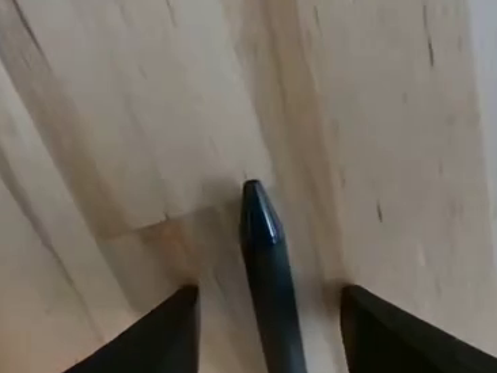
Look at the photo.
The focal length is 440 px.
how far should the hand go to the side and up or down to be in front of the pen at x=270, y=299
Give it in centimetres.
0.2 cm left, then 0.5 cm up
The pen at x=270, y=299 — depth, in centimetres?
10.1 cm
